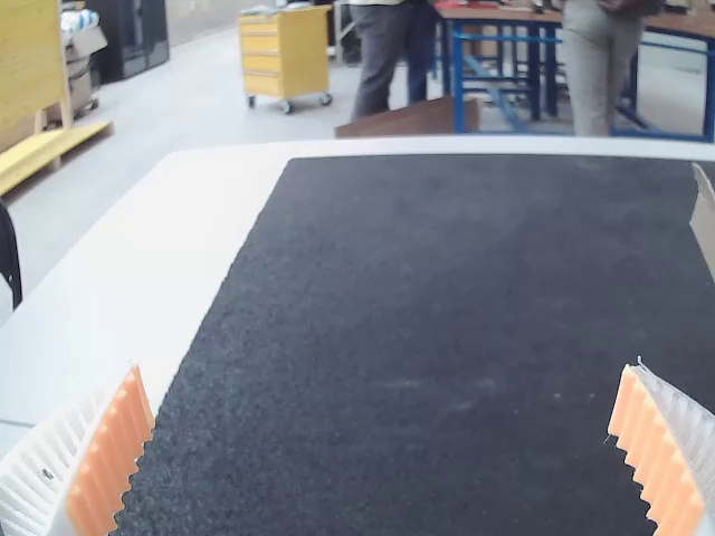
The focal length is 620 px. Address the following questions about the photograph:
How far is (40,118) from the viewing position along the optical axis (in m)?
3.864

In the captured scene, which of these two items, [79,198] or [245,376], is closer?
[245,376]

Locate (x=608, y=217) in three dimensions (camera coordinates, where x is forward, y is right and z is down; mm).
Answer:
(708, 272, -76)

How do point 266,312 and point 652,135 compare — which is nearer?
point 266,312

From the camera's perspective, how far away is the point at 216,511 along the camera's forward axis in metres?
0.334

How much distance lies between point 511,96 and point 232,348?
362.5 centimetres

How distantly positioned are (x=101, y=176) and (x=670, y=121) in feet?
11.150

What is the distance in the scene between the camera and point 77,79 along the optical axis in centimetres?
453.5

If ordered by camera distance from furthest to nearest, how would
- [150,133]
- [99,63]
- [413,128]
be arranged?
1. [99,63]
2. [150,133]
3. [413,128]

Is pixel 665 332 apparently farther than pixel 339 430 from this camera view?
Yes

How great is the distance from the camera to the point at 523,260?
2.016ft

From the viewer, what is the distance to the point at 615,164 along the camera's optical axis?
90.2cm

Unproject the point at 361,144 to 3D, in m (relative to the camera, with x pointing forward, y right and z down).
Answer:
(1.023, -0.041, -0.227)

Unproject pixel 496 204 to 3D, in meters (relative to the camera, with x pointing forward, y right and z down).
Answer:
(0.751, 0.137, -0.092)

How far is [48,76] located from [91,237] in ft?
12.083

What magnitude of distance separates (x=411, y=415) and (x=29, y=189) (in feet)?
11.358

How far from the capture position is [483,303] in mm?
542

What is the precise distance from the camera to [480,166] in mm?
888

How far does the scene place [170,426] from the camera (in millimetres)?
404

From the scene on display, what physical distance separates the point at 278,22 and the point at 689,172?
3.467 meters

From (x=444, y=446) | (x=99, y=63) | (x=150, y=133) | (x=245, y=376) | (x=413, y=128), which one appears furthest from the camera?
(x=99, y=63)

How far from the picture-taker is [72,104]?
14.838 feet

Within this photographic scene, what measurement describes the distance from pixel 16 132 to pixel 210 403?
4.382 metres
